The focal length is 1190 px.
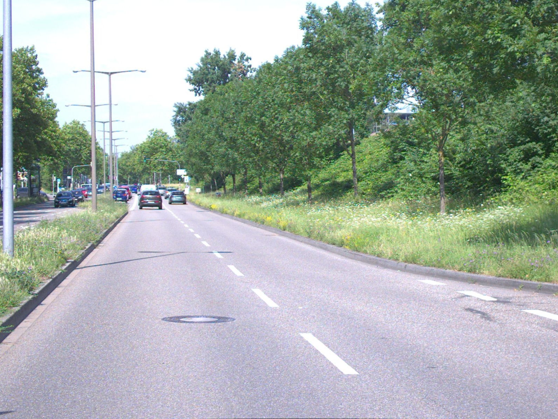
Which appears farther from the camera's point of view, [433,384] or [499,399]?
[433,384]

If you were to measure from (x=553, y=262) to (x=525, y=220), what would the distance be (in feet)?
34.8

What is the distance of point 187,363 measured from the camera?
10042 mm

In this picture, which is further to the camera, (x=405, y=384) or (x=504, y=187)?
(x=504, y=187)

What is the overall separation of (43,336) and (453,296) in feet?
23.2

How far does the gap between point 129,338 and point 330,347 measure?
204 cm

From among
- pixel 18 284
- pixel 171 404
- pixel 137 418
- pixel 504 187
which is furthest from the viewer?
pixel 504 187

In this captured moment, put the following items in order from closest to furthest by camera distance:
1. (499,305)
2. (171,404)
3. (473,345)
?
(171,404) < (473,345) < (499,305)

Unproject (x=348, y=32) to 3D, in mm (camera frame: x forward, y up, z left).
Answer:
(49556, 7299, -2900)

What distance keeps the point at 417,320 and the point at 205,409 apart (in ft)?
20.1

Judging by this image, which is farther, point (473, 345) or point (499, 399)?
point (473, 345)

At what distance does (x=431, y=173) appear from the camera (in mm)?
48074

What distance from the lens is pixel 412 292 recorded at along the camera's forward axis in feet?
57.9

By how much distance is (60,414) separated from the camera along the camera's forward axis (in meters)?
7.75

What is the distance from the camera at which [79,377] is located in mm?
9354

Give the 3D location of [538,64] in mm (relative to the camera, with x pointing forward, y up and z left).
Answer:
(20998, 2532, -4585)

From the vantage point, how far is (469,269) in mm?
20840

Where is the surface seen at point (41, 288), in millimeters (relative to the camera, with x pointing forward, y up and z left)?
(15464, -1017, 3063)

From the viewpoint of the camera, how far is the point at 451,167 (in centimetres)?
4556

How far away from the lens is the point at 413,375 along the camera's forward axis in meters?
9.53

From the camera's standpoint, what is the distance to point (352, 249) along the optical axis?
28879mm

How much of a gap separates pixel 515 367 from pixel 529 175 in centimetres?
2798

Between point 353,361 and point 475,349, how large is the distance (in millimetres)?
1402
